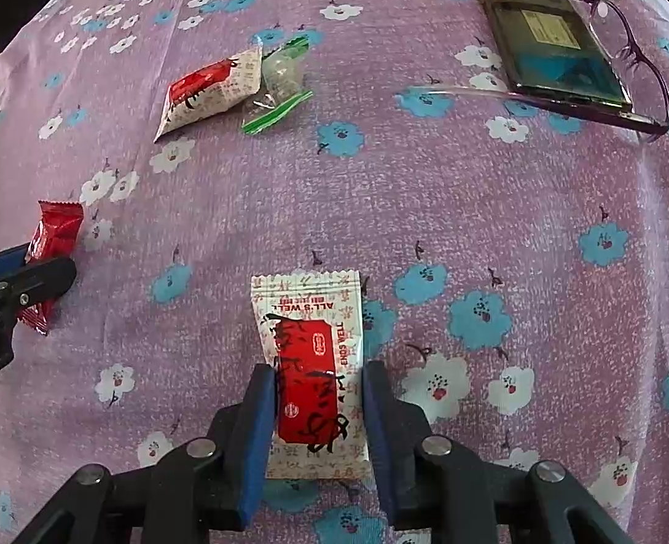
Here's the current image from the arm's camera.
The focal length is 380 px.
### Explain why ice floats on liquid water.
Ice is less dense than liquid water because water expands when it freezes.

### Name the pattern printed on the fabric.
Blue and white flowers

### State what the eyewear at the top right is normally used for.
Helping someone see clearly

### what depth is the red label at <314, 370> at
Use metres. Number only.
0.118

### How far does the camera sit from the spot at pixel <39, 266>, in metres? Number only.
0.134

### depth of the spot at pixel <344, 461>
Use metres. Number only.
0.109

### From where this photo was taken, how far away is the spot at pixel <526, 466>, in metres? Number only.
0.102

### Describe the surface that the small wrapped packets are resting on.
They are on a pinkish-purple cloth.

